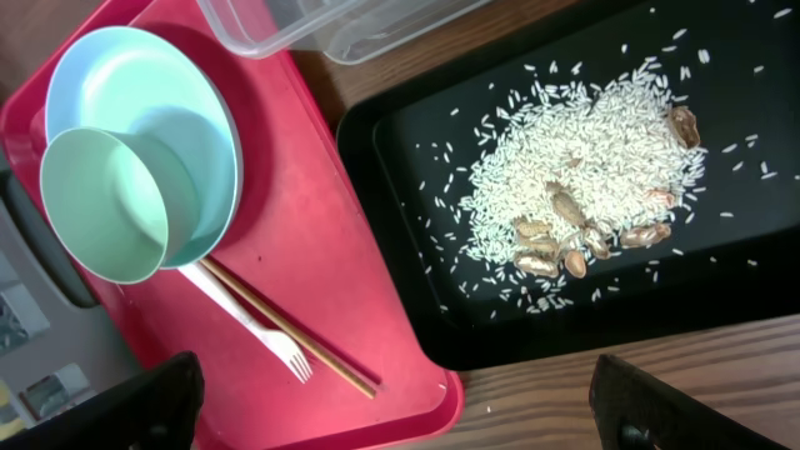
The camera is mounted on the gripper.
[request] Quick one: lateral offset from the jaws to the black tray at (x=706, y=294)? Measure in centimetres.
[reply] 18.9 cm right
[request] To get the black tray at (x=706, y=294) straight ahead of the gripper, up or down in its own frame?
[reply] down
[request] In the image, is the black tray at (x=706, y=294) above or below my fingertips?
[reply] above
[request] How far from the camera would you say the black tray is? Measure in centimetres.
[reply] 24.5 cm
